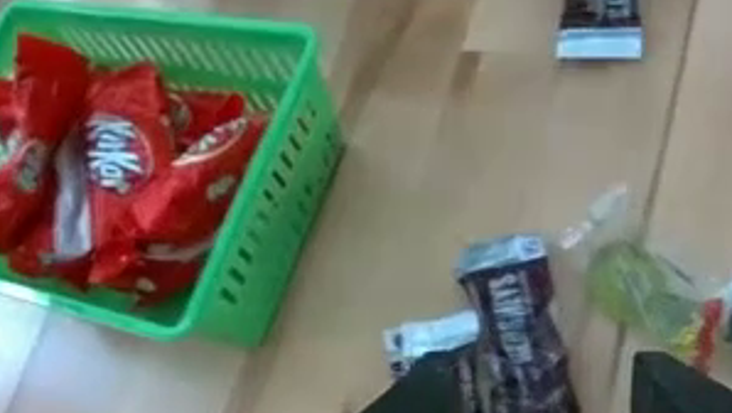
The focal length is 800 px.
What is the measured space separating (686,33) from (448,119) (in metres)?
0.093

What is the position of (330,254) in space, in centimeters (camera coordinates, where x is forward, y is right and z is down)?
(29.8, -1.2, 1.8)

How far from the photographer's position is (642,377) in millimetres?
95

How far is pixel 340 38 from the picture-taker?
0.345 m

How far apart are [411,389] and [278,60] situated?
0.213m

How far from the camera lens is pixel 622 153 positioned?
0.882ft

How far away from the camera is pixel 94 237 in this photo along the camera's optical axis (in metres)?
0.313

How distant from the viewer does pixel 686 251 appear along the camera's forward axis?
244mm

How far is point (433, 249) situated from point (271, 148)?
6.7cm

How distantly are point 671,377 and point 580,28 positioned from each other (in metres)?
0.223

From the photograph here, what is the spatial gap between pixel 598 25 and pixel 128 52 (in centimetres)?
18.1

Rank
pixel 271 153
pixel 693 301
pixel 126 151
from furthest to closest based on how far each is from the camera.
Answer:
pixel 126 151 → pixel 271 153 → pixel 693 301

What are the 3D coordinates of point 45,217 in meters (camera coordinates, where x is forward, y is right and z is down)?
(0.316, -0.118, 0.005)

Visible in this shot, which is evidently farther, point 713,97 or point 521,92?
point 521,92

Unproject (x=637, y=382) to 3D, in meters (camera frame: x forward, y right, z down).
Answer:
(0.097, 0.035, 0.022)

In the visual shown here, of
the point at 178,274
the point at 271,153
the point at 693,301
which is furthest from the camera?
the point at 178,274

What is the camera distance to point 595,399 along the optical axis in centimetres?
23.6

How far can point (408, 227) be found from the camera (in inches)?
11.42

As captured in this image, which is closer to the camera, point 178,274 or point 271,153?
point 271,153

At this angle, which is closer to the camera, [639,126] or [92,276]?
[639,126]

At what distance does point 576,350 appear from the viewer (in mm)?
245

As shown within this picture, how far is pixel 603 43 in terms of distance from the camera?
0.286 meters

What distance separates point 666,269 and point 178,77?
0.201 m
